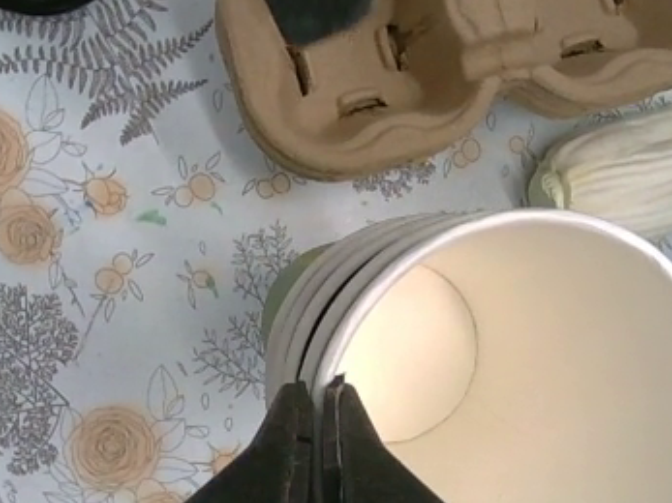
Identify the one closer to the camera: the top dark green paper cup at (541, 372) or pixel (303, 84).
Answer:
the top dark green paper cup at (541, 372)
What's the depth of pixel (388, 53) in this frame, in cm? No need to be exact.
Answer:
34 centimetres
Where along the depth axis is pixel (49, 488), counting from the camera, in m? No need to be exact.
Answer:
0.34 metres
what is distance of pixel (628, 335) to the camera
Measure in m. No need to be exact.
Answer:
0.17 metres
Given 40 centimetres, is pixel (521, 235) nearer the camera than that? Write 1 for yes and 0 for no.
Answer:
1
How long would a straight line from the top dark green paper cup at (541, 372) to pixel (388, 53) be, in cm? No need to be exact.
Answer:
19 centimetres
